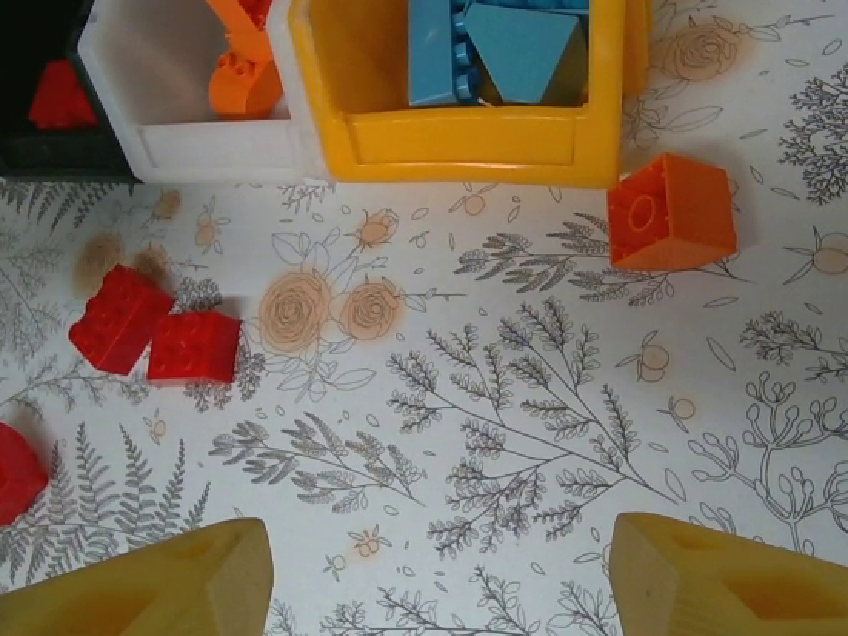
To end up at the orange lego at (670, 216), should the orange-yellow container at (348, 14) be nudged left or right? right
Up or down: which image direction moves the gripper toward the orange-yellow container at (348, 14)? up
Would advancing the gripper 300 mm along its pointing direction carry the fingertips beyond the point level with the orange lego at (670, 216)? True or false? True
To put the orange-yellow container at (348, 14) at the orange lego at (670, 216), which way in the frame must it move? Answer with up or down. down
